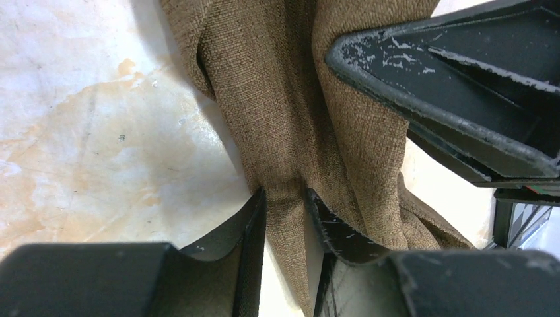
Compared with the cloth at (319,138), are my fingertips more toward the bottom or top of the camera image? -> bottom
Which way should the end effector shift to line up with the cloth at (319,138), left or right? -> right
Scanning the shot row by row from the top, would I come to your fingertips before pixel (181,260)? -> yes
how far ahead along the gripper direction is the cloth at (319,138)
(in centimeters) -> 2.1
